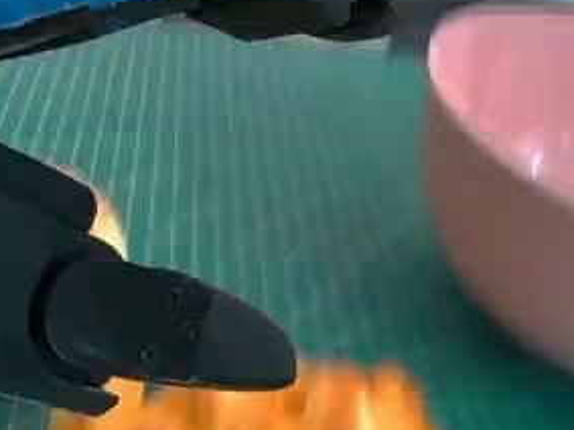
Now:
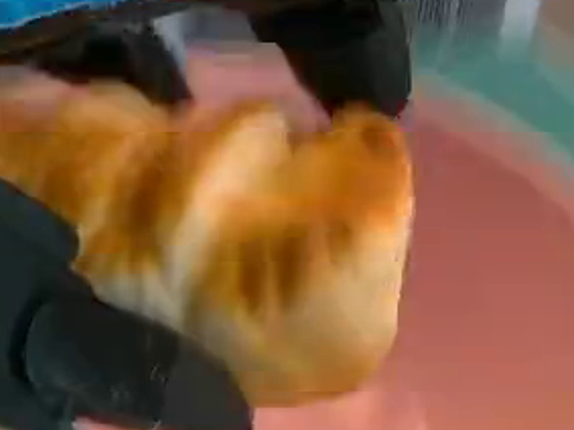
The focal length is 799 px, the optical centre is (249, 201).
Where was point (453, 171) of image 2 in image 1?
out of view
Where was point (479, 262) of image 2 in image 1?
out of view
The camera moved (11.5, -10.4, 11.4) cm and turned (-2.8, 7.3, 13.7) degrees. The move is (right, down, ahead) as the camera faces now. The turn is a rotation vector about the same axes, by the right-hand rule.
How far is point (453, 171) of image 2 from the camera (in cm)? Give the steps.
In image 1: out of view, so can't triangulate
Depth by eye ≈ 27.7 cm
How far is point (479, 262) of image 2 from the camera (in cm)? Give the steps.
In image 1: out of view, so can't triangulate
Depth by eye ≈ 26.6 cm
